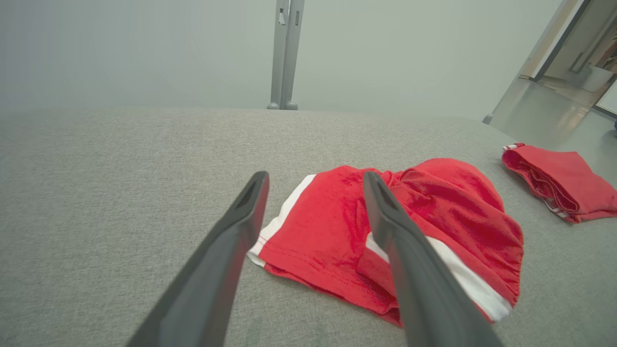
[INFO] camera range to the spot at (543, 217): 32.4cm
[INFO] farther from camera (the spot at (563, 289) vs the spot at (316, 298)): the spot at (563, 289)
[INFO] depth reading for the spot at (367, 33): 71.7cm
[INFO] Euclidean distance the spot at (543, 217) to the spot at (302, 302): 37.1cm
